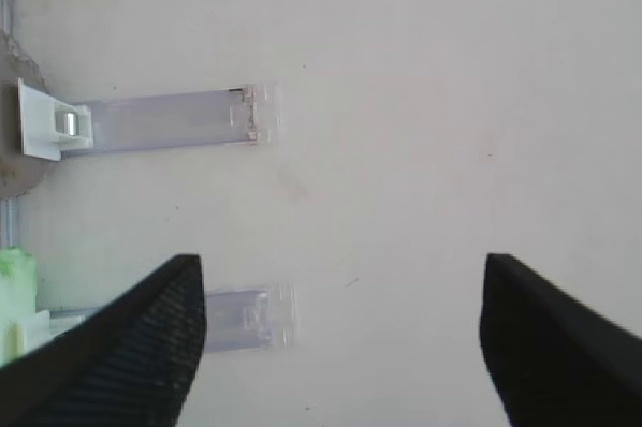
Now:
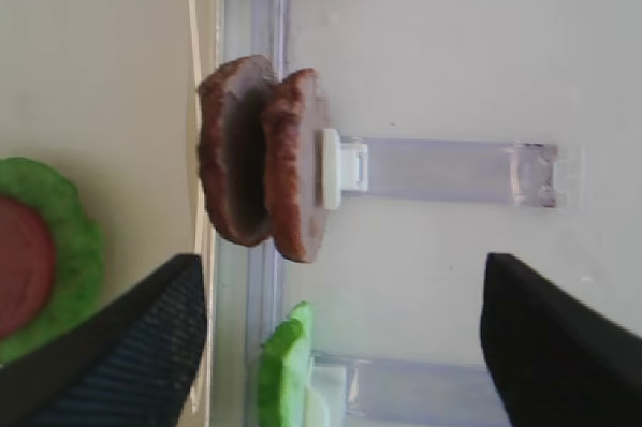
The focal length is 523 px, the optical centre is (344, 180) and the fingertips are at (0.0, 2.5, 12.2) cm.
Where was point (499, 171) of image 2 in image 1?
[209, 116]
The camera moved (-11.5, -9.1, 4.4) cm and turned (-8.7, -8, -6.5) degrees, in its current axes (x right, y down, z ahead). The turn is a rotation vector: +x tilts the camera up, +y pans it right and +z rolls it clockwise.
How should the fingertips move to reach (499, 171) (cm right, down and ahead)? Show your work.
Match in image 1: (209, 116)
Lens distortion: small
With the camera's turn undone = (209, 116) rotated by (8.7, 8, 6.5) degrees = (294, 25)
Disparity in x = 294 - 499 = -205 px
Pixels from centre = 294 - 344 = -50 px
Depth = (focal length × move right - pixels from centre × move ahead) / disparity = (523 × (-11.5) - (-50) × 4.4) / (-205) = (-6014.5 - (-220)) / (-205) = -5794.5 / (-205) = 28.3 cm
Right of the camera = (x - centre x) × depth / focal length = (499 - 344) × 28.3 / 523 = 8.4 cm
Down from the camera = (y - centre y) × depth / focal length = (171 - 180) × 28.3 / 523 = -0.5 cm
From the fingertips = (right, down, depth) - fingertips = (8.4, -0.5, 28.3) - (0.0, 2.5, 12.2) = (8.4, -3.0, 16.1) cm
Would the fingertips close on that exact spot? no
